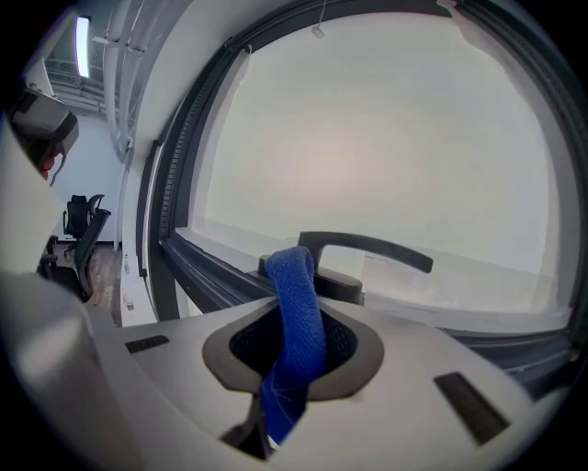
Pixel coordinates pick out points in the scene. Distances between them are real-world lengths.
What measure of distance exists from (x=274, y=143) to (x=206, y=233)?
0.255 meters

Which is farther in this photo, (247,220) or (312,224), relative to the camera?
(247,220)

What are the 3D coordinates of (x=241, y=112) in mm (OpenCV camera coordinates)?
(-135, -291, 262)

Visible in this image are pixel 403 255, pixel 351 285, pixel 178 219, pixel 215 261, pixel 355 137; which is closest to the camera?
pixel 403 255

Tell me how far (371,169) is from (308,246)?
10.9 cm

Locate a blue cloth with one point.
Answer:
(299, 304)

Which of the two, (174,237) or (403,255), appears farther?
(174,237)

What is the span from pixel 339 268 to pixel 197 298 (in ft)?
0.730

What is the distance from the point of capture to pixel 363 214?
13.8cm

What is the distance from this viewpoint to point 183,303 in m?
0.372

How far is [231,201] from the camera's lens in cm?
25.1

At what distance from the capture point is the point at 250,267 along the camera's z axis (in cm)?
17.4

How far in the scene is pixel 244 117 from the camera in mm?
252

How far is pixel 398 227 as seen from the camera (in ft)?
0.395

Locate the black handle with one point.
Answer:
[367, 246]

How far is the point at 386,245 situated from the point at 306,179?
0.401ft

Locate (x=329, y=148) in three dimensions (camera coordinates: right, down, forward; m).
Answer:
(0.042, -0.105, 0.157)

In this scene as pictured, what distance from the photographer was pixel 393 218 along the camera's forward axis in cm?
12.3

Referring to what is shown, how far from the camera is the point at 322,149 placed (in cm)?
16.2
